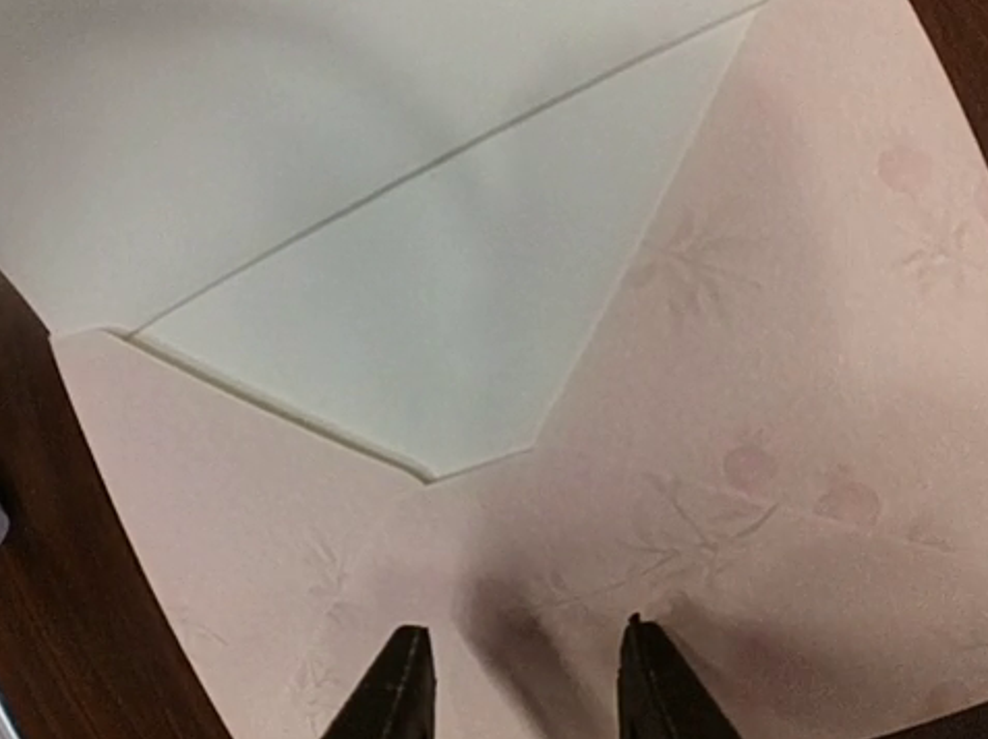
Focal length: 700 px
Should the hand be moved left or right to match up with the envelope located at (636, 317)?
Answer:
The envelope located at (636, 317)? right.
Measure how far the paper located at (802, 458) is from the gripper's fingertips.
Answer:
1.9 in away.
Camera-to-envelope located at (636, 317) range?
Answer:
Close to 3.7 in.
Operator here: in the gripper camera, should I jog up or down to aim at the envelope located at (636, 317)?
Answer:
Move the hand up.
